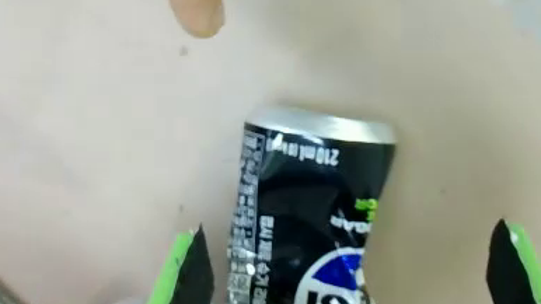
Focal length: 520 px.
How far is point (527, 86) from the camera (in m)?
0.196
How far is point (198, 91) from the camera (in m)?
0.194
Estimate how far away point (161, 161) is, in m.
0.195
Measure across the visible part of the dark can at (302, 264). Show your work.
Real size ≈ 4.3 cm
Endpoints: (228, 259), (362, 269)
Apparent size = √((362 − 228)² + (269 − 259)²) = 134 px
